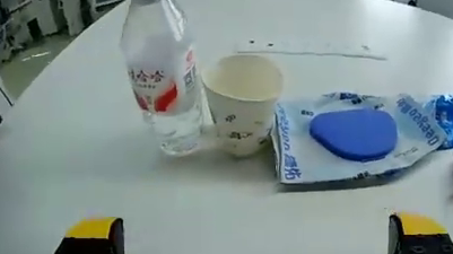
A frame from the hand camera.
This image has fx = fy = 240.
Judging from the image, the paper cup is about 0.091 meters long.
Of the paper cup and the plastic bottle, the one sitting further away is the paper cup.
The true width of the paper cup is 0.058 meters.
